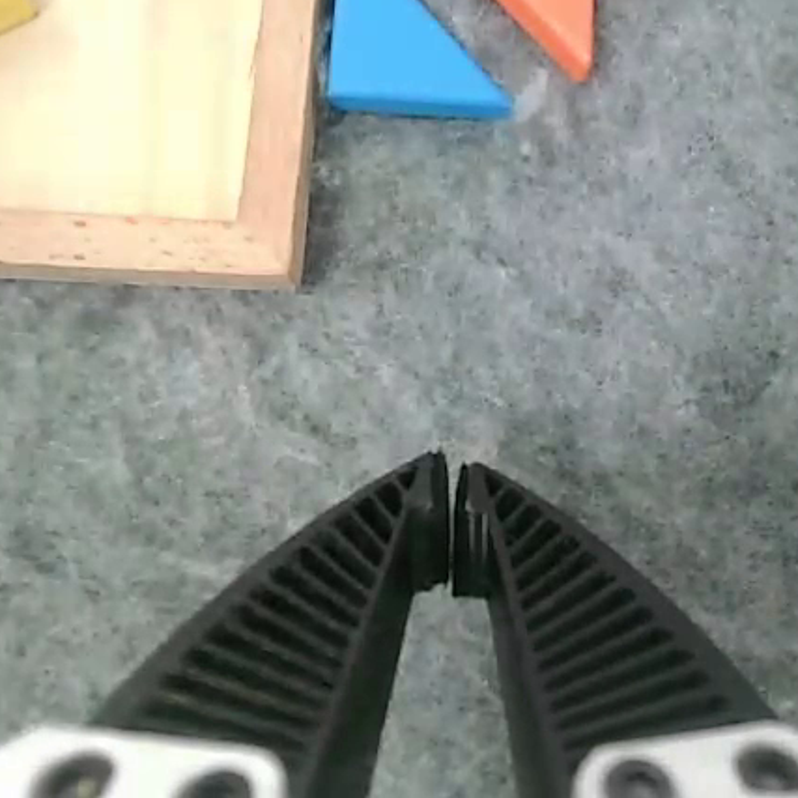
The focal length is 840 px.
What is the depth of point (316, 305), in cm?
15.1
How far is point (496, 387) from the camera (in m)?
0.150
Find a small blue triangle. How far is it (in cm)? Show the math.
Position in the image: (399, 64)
Endpoints: (333, 105), (431, 15)
Apparent size = sqrt((431 - 333)^2 + (105 - 15)^2) = 133 px
Real size ≈ 2.5 cm
Distance from the camera = focal length * real size / apparent size = 840 * 2.5 / 133 = 15.8 cm
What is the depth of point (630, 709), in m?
0.081
